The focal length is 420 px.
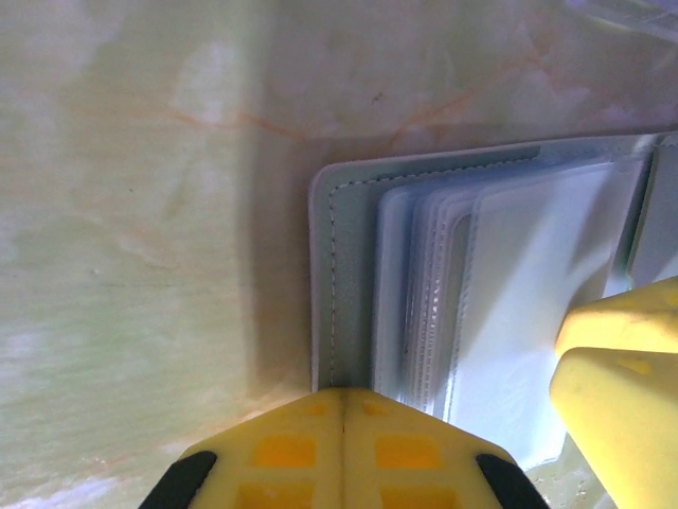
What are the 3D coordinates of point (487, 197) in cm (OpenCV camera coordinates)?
(2.9, -1.1, 8.1)

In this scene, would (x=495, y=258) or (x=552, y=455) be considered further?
(x=552, y=455)

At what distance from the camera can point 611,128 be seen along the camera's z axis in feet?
0.363

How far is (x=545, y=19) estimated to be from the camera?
0.088 meters

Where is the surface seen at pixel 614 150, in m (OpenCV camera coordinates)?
(0.074, -0.028, 0.111)

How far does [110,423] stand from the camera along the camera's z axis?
73 mm

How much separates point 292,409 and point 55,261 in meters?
0.047

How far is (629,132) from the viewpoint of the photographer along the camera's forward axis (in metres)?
0.115

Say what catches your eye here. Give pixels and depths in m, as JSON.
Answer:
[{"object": "open card holder", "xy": [344, 286], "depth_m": 0.082}]

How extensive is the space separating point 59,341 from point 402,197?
0.203 feet

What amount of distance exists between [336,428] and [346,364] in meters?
0.018

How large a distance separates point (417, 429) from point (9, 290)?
67mm

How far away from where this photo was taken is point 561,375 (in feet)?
0.302

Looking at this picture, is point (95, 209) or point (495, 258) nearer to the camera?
point (95, 209)

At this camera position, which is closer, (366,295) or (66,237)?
(66,237)

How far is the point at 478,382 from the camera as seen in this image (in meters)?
0.100

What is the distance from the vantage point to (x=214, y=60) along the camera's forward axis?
0.061 m

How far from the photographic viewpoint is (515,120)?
0.093 metres
